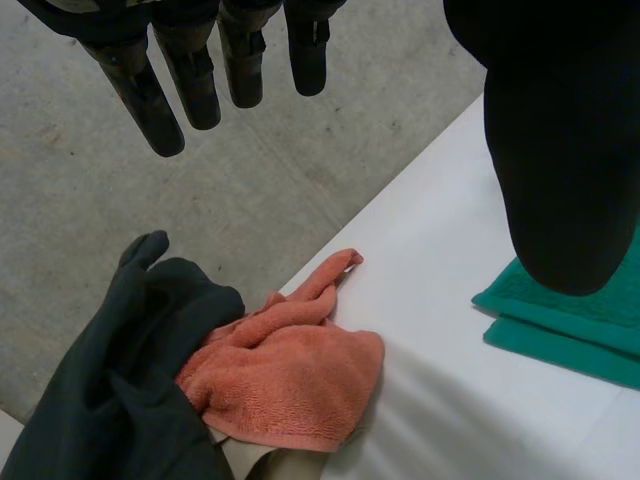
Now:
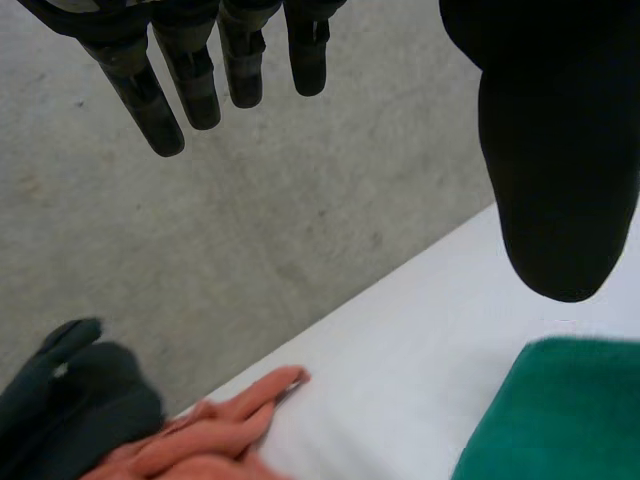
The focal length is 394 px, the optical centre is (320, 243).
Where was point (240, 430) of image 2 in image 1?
[314, 305]
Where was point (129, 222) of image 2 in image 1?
[154, 154]
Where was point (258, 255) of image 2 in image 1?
[284, 163]
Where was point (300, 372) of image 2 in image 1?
[352, 255]
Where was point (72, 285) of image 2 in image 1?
[119, 224]
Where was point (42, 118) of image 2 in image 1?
[41, 64]
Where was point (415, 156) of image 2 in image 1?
[421, 30]
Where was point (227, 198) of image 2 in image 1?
[241, 112]
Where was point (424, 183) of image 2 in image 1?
[434, 58]
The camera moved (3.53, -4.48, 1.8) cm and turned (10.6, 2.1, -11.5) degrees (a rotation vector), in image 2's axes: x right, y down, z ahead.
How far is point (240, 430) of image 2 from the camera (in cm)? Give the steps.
Same point in image 1: (314, 305)
Lens distortion: small
With the camera's turn undone = (314, 305) rotated by (-10.6, -2.1, 11.5) degrees = (279, 378)
Parallax in y = 378 - 430 = -52 px
Pixels from centre = 378 - 243 = 135 px
Depth = (focal length * move down - pixels from centre * move ahead) / parallax = (394 * (-4.48) - 135 * 1.8) / (-52) = (-1765.12 - 243) / (-52) = -2008.12 / (-52) = 38.6 cm
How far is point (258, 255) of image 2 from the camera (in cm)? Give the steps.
Same point in image 1: (284, 163)
Lens distortion: small
With the camera's turn undone = (284, 163) rotated by (-10.6, -2.1, 11.5) degrees = (280, 229)
Parallax in y = 229 - 255 = -26 px
Pixels from centre = 229 - 243 = -14 px
Depth = (focal length * move down - pixels from centre * move ahead) / parallax = (394 * (-4.48) - (-14) * 1.8) / (-26) = (-1765.12 - (-25.2)) / (-26) = -1739.92 / (-26) = 66.9 cm
